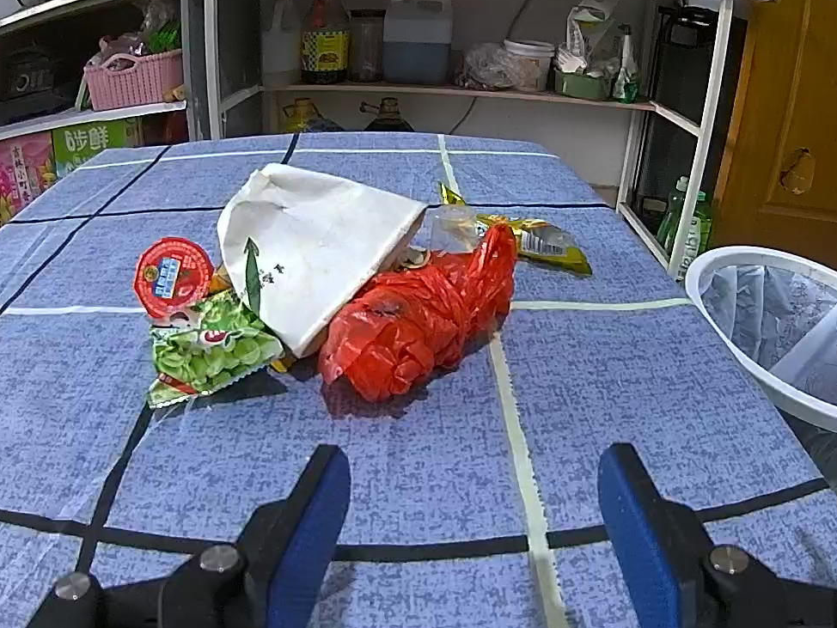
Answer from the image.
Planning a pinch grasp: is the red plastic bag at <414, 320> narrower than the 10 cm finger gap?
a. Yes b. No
a
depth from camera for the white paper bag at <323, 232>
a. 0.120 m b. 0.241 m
b
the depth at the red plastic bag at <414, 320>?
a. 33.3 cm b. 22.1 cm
b
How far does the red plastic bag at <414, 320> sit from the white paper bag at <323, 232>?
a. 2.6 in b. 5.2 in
a
